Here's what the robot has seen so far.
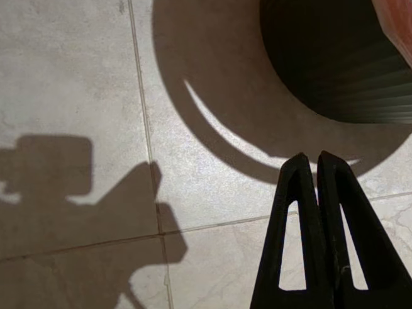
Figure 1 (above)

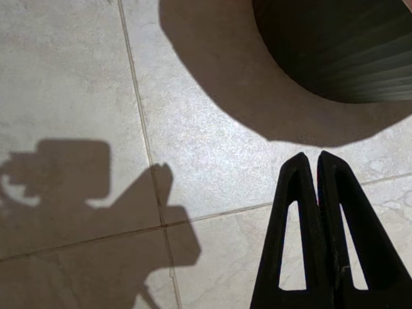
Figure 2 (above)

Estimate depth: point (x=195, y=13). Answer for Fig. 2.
Somewhere near 36.5 cm.
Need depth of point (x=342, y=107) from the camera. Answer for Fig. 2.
Depth: 38.1 cm.
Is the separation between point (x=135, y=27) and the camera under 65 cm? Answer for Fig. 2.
Yes
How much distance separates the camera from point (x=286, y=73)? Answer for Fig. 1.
I'd estimate 35.8 cm.
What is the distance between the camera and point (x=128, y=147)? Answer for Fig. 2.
Close to 35.9 cm.
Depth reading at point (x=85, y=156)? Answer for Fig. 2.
Looks like 35.5 cm.
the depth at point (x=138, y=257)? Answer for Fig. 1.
The camera is 36.4 cm from point (x=138, y=257).
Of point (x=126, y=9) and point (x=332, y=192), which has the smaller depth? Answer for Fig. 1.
Going with point (x=332, y=192).
